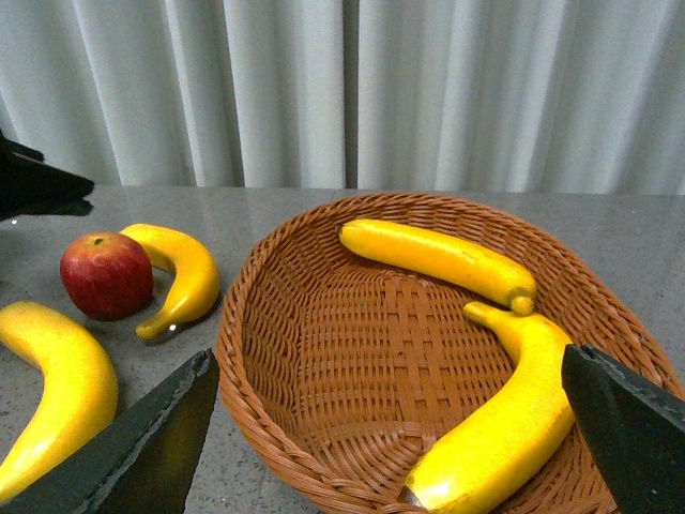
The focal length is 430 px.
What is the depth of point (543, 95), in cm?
56.1
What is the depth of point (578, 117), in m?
0.59
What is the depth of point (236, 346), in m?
0.24
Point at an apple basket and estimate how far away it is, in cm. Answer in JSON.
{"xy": [353, 359], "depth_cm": 30.5}
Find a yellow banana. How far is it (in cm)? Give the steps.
Pixel: (453, 259)
Endpoints: (346, 223), (536, 293)
Size in pixels = sqrt((536 - 346)^2 + (293 - 223)^2) = 202 px
True size: about 17.7 cm
Depth = focal length * true size / size in pixels = 430 * 17.7 / 202 = 37.7 cm
